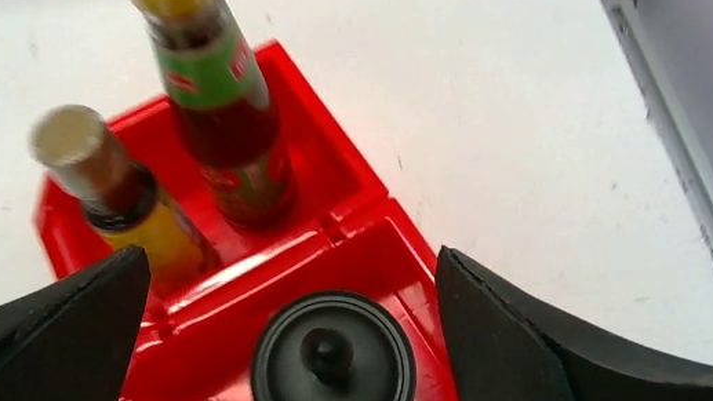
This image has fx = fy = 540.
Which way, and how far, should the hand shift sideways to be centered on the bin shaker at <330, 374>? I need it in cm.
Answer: 1.2 cm to the right.
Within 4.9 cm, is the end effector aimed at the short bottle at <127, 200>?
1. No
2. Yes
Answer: 1
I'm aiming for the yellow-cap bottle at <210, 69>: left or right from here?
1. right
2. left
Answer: 2
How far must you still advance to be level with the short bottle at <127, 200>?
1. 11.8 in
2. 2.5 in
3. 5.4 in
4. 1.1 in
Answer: 2
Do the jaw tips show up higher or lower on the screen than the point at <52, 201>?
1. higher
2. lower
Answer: 2
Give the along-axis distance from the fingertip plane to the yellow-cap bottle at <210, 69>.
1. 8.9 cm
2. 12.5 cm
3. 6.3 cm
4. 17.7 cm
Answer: 1
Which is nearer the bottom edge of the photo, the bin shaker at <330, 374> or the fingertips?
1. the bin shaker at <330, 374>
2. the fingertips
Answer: 1
